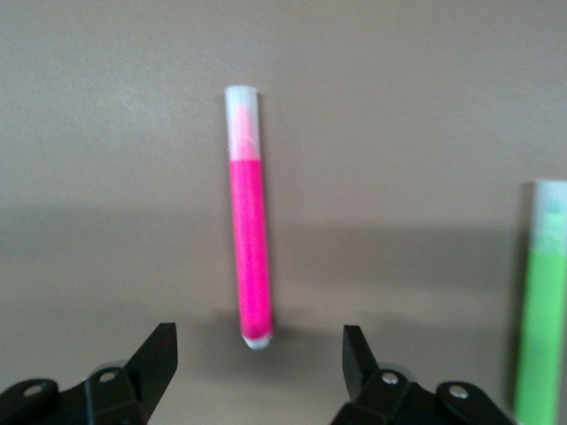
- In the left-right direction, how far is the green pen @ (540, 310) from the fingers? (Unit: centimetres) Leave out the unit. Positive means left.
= -13.8
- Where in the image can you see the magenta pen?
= (247, 221)
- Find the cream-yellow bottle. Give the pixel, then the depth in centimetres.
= No cream-yellow bottle visible
